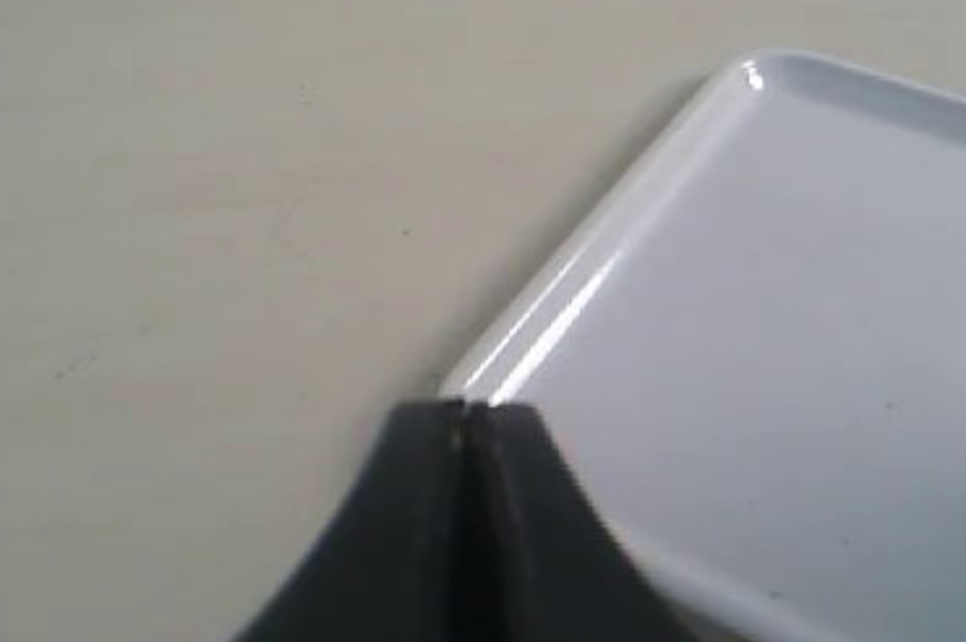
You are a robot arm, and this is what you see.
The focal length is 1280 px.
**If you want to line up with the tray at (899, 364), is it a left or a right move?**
right

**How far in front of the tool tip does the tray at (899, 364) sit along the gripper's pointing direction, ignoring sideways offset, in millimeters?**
238 mm

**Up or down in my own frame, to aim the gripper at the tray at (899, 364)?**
down

